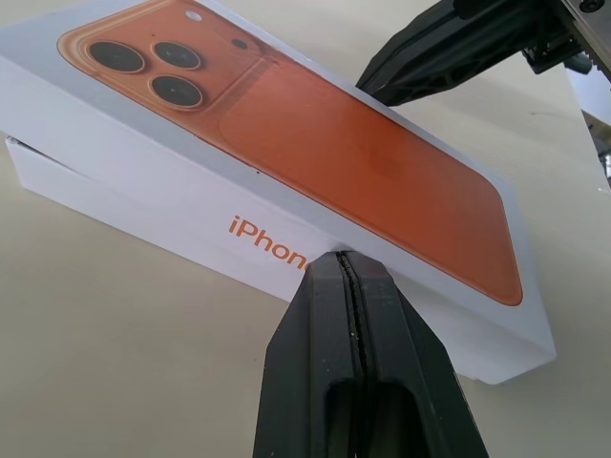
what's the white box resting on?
The box is resting on a pale beige surface.
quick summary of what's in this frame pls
Dark gripper fingers are at a white iPhone box with an orange phone pictured on its lid, and the lid looks partly lifted on a pale surface.
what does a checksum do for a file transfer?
It lets the receiver check whether the data got corrupted along the way.
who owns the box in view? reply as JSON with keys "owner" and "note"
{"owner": null, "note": "can't tell who owns it from a photo"}
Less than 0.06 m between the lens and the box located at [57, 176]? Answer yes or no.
No.
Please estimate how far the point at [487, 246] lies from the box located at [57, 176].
0.142 m.
